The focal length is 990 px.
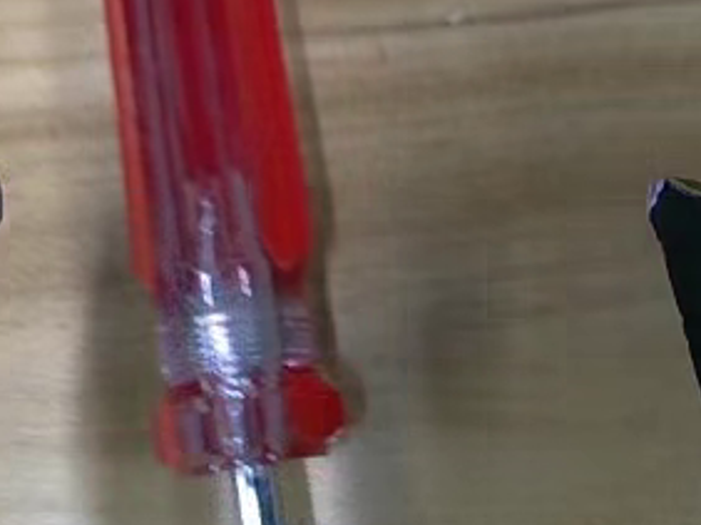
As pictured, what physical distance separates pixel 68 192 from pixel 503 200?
0.06m

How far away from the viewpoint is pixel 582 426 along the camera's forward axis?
0.412 ft

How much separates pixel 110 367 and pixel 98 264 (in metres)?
0.01

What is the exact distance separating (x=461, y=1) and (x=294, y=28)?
0.02m

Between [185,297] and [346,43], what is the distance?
0.148ft

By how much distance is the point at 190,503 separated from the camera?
0.13m

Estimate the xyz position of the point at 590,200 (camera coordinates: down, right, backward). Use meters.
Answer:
(-0.008, 0.031, -0.132)

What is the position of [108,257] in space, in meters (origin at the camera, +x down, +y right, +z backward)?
(-0.001, -0.033, -0.133)

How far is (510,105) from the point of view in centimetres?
13.4

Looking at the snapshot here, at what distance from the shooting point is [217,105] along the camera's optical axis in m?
0.12

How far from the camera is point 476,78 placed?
0.445 ft

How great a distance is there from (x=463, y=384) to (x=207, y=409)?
0.110 feet

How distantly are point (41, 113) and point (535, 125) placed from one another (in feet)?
0.23

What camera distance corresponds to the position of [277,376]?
11.7 cm

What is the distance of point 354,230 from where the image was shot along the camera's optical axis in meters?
0.13

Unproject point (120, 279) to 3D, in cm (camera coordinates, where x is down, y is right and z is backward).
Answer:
(0.2, -3.1, -13.3)

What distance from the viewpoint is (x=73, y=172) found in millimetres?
135

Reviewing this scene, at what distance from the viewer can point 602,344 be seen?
0.13 metres
